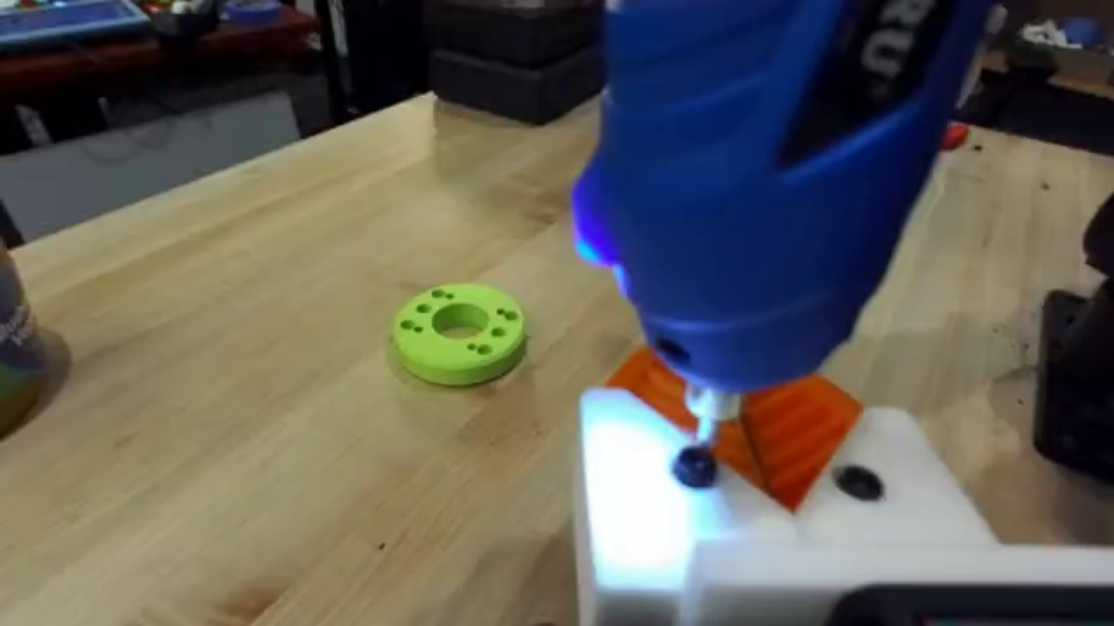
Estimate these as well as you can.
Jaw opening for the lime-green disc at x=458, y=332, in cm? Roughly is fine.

Roughly 9 centimeters.

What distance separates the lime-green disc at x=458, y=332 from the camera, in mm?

The lime-green disc at x=458, y=332 sits about 441 millimeters away.

